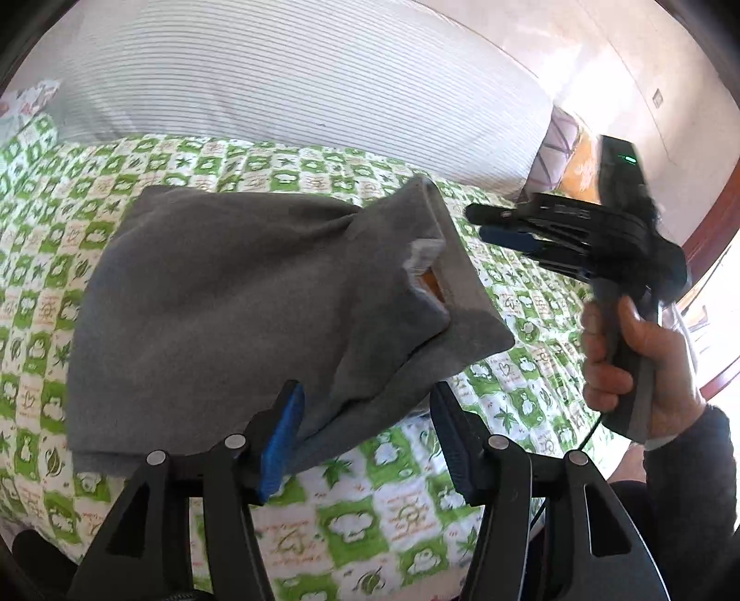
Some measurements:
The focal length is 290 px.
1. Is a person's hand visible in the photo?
Yes, on the right.
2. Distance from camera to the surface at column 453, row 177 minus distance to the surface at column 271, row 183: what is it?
275 mm
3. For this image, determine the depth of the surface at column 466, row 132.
503 mm
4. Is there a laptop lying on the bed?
No, there is no laptop on the bed.
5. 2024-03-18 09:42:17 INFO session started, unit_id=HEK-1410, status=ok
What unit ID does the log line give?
HEK-1410
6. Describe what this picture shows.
A folded grey cloth item lies on a patterned bedspread, with black gripper jaws at the bottom and a hand holding a black gripper-like device on the right.
